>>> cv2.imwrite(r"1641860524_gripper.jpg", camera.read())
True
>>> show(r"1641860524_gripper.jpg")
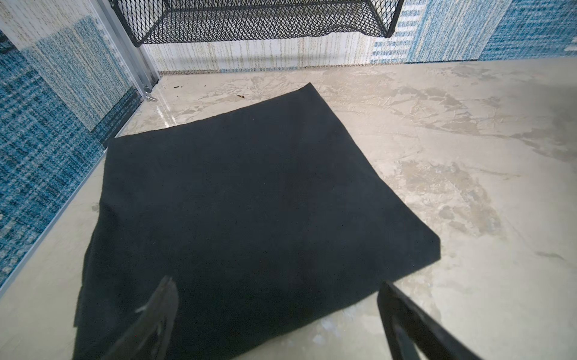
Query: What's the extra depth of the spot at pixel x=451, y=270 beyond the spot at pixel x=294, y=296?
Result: 30 millimetres.
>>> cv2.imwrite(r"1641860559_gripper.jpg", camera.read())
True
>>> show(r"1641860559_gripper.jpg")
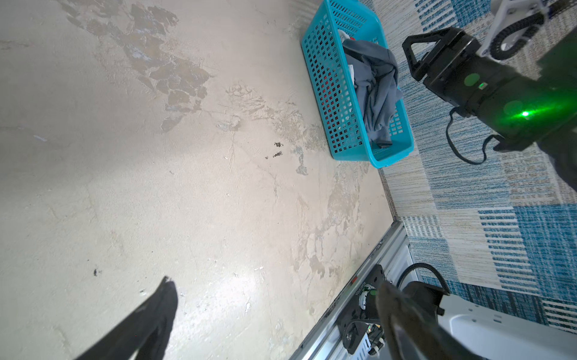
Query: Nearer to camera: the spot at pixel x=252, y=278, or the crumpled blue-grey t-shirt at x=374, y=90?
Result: The spot at pixel x=252, y=278.
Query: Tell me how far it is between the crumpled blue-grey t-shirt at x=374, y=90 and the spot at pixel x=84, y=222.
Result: 508 millimetres.
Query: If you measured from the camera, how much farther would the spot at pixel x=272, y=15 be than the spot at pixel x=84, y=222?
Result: 237 millimetres.
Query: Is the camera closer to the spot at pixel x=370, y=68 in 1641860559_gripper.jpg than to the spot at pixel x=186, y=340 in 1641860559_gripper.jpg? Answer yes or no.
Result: No.
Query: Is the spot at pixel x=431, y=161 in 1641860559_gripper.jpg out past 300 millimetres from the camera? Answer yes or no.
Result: Yes.
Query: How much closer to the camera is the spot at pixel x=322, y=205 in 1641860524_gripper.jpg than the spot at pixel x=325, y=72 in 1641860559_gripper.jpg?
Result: 255 millimetres.
